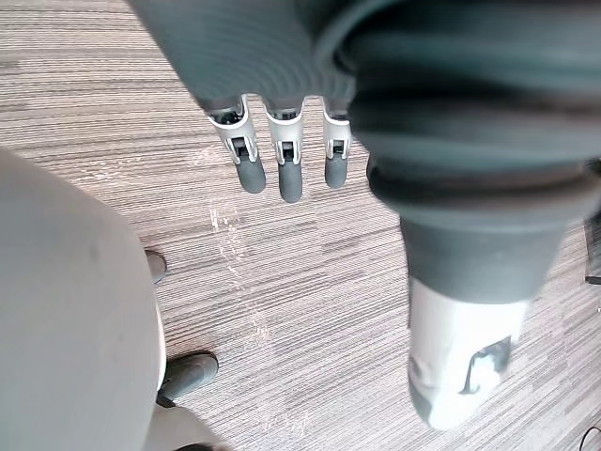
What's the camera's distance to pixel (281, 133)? 13.5 cm
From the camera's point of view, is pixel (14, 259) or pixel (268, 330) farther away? Pixel (268, 330)
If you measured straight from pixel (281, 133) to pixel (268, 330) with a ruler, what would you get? 52.9 cm
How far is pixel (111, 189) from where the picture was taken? 48.4 cm
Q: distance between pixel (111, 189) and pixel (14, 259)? 44.0 cm
